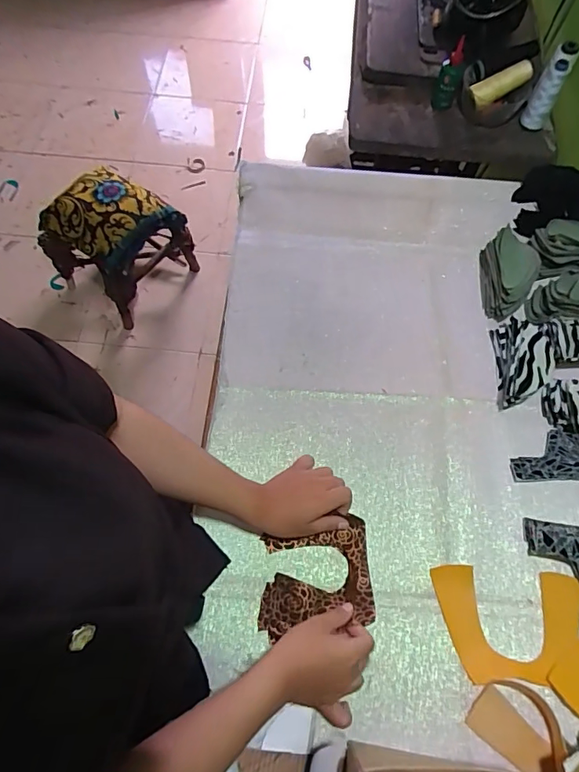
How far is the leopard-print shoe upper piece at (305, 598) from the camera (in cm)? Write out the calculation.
Edges: (361, 519), (270, 643)
True size ≈ 18.3 cm
Apparent size = sqrt((361 - 270)^2 + (643 - 519)^2) = 154 px
Focal length ≈ 470 px
Distance from the camera = focal length * true size / apparent size = 470 * 18.3 / 154 = 55.9 cm
